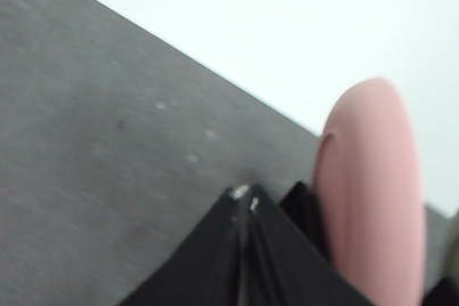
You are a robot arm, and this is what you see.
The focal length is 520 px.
From the jaws, how far left or right is the pink plate at (370, 198) (cm)? A rough figure will do. -> Right: 7 centimetres
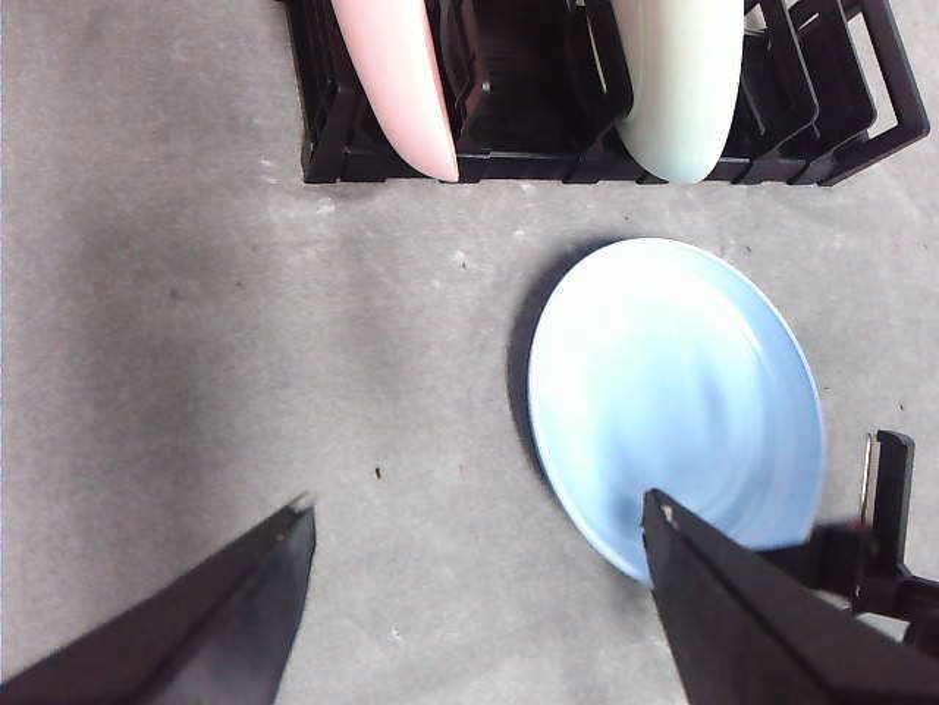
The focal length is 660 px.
From the jaws, how far left or right is the pale green plate at (675, 75) (cm)? A rough figure will do. -> Right: 8 centimetres
